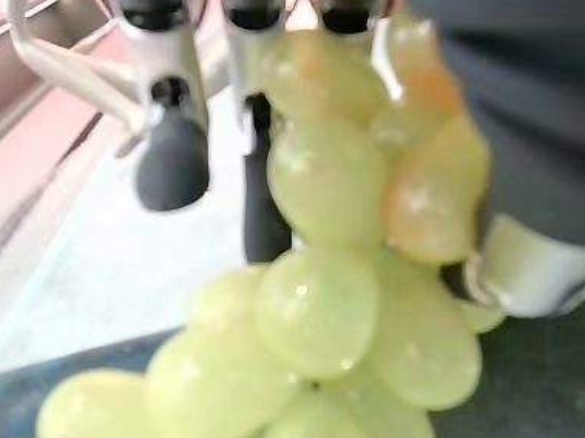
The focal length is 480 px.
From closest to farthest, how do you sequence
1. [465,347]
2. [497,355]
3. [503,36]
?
[503,36]
[465,347]
[497,355]

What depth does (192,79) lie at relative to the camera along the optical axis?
0.370 feet

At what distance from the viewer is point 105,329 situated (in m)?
0.212

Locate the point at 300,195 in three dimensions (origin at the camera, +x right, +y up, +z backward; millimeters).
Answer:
(2, 5, -92)

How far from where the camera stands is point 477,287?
0.082m

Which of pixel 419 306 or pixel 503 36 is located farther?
pixel 419 306

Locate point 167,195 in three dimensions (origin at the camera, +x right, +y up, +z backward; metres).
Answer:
(-0.027, 0.005, -0.103)

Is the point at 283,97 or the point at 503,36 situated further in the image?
the point at 283,97

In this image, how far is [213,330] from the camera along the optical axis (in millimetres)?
88

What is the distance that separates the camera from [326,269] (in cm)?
8.2

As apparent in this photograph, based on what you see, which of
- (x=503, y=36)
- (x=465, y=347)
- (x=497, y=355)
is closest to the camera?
(x=503, y=36)

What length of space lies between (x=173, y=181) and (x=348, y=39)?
0.049 metres

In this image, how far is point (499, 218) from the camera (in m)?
0.068

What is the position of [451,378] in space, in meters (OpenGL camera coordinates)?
(0.029, -0.029, -0.086)

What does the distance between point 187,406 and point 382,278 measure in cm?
4.3

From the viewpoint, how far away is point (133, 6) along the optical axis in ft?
0.314

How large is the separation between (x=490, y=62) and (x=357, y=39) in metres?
0.058

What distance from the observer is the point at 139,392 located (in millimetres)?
99

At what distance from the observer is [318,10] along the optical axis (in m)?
0.103

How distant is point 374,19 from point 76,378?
0.102 m

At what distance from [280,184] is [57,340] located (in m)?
0.179
